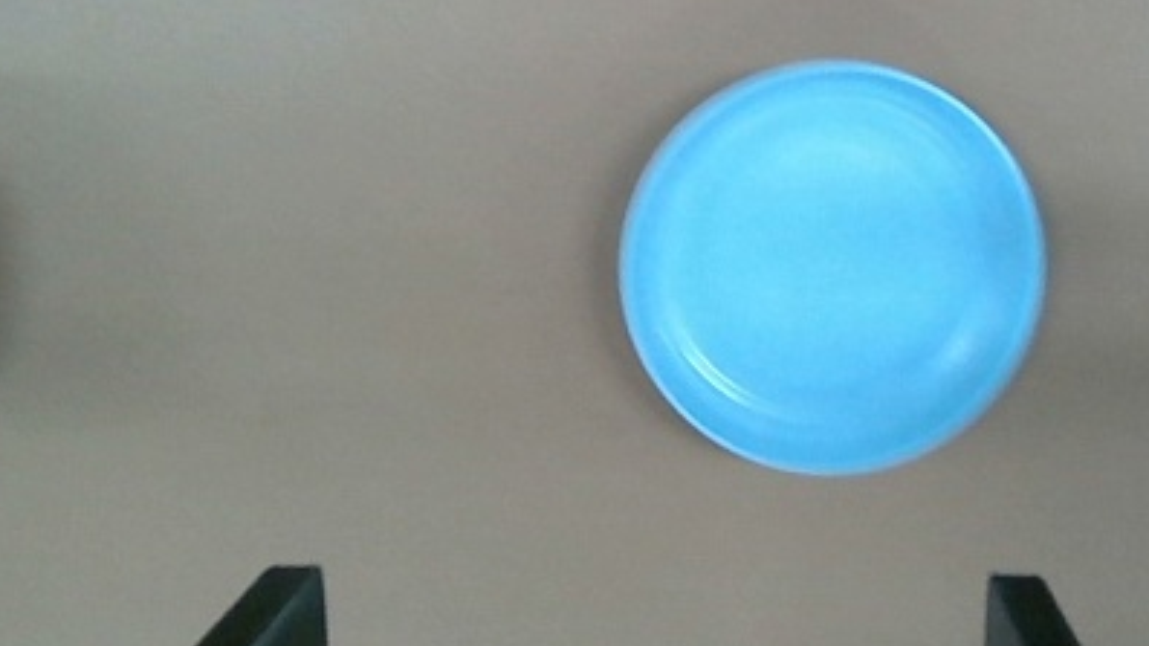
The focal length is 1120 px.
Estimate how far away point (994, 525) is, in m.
0.574
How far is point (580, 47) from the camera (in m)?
0.528
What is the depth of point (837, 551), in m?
0.574
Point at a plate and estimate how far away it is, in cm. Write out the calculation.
Position in the image: (832, 267)
Endpoints: (620, 267), (1043, 267)
Apparent size = 1043 − 620 = 423 px
Real size ≈ 20.2 cm
Depth = focal length × real size / apparent size = 1120 × 20.2 / 423 = 53.5 cm
